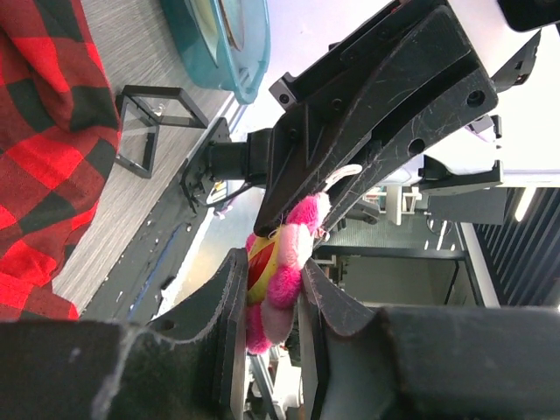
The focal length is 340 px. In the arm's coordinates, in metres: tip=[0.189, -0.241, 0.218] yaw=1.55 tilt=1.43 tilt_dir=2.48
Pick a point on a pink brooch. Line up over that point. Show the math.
Pink brooch: pixel (293, 237)
Spot straight below the gripper: left of the image
Error right in the image ≈ -0.020 m (as if seen from straight overhead; perspective puts the point's pixel right of the landing spot)
Error up in the image ≈ 0.008 m
Image right, in the arm's axes = (cos(yaw), sin(yaw)) = (cos(1.55), sin(1.55)) = (0.021, 1.000)
Image up, in the arm's axes = (-sin(yaw), cos(yaw)) = (-1.000, 0.021)
Move = error right × image right + error up × image up = -0.020 × (0.021, 1.000) + 0.008 × (-1.000, 0.021) = (-0.008, -0.020) m
Goal = tip + move = (0.189, -0.241) + (-0.008, -0.020) = (0.181, -0.261) m
Length of the move = √((-0.008)² + (-0.020)²) = 0.022 m
Lined up before moving (within 0.02 m)? 0.022 ≥ 0.02, so no
